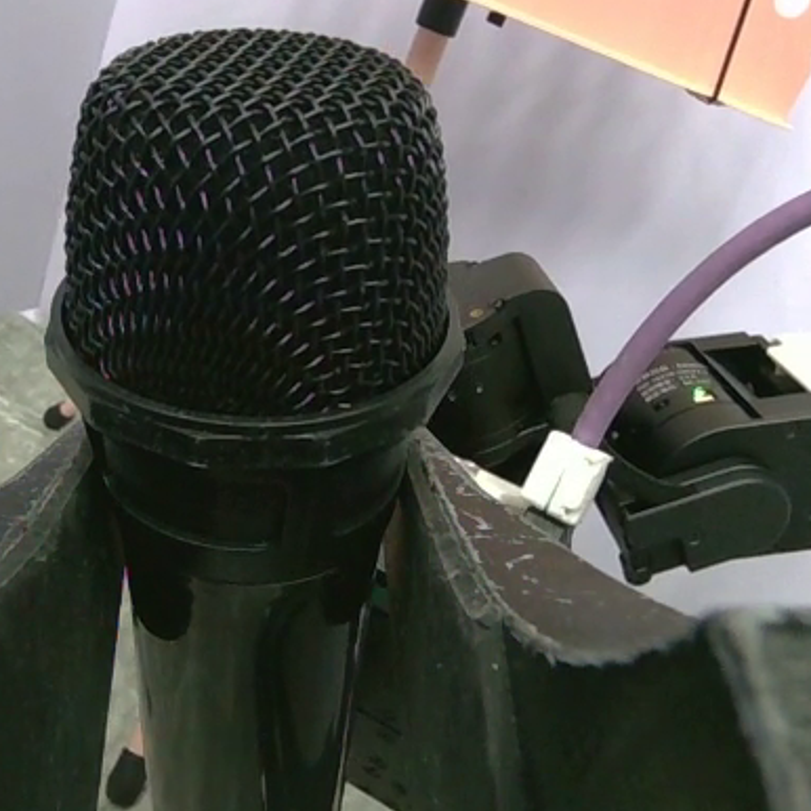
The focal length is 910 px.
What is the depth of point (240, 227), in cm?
8.8
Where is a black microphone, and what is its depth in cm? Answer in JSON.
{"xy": [251, 339], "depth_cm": 9.2}
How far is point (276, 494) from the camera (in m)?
0.101
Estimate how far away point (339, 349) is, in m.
0.094
